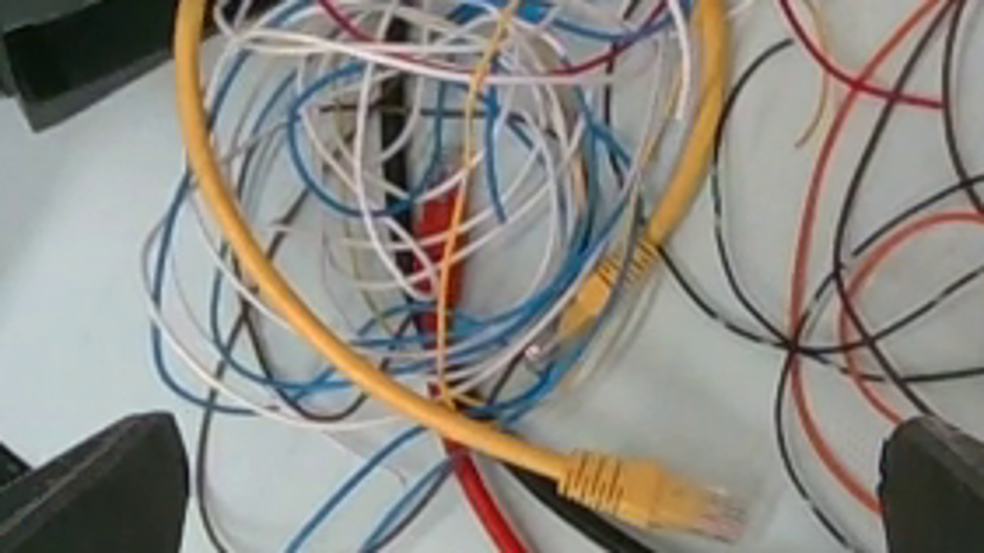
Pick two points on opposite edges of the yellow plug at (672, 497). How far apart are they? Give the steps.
Actual span ~ 4.3 cm
Edges: (562, 479), (741, 509)
Span in the image = sqrt((741 - 562)**2 + (509 - 479)**2) = 181 px
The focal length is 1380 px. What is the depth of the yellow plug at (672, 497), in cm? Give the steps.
Distance from the camera = focal length * actual span / span in the image = 1380 * 4.3 / 181 = 32.8 cm
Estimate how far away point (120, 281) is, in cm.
42.3
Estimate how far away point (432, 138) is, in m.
0.378
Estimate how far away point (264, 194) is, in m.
0.403
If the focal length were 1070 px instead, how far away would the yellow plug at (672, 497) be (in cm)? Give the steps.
Distance from the camera = focal length * actual span / span in the image = 1070 * 4.3 / 181 = 25.4 cm
